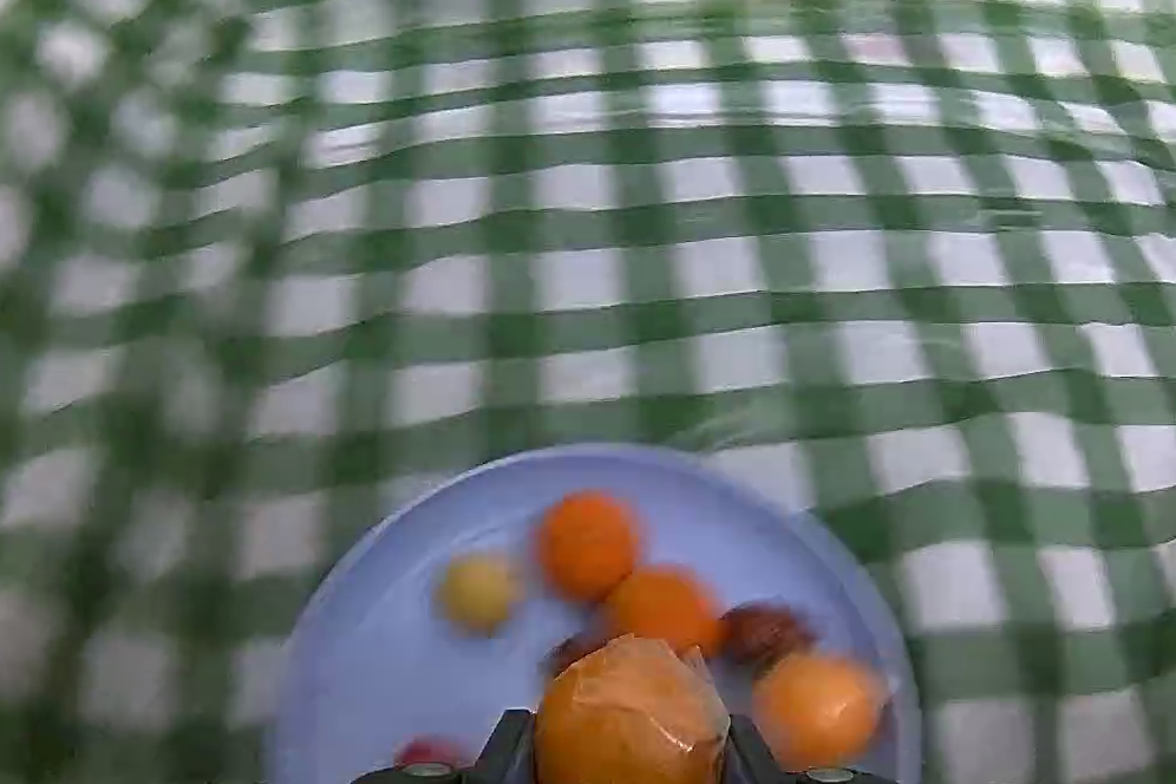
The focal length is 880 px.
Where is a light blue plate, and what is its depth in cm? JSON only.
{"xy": [378, 672], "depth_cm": 28.4}
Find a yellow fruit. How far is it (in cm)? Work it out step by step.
Pixel: (477, 592)
Endpoints: (459, 626), (495, 554)
Apparent size = sqrt((495 - 459)^2 + (626 - 554)^2) = 80 px
True size ≈ 2.7 cm
Distance = focal length * true size / apparent size = 880 * 2.7 / 80 = 29.7 cm
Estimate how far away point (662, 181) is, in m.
0.405
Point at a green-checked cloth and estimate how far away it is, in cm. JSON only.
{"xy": [1067, 155], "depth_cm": 41.9}
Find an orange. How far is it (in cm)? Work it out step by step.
Pixel: (588, 534)
Endpoints: (548, 582), (625, 505)
Apparent size = sqrt((625 - 548)^2 + (582 - 505)^2) = 109 px
True size ≈ 3.6 cm
Distance = focal length * true size / apparent size = 880 * 3.6 / 109 = 29.1 cm
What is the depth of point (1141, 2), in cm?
44.3
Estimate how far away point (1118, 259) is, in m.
0.384
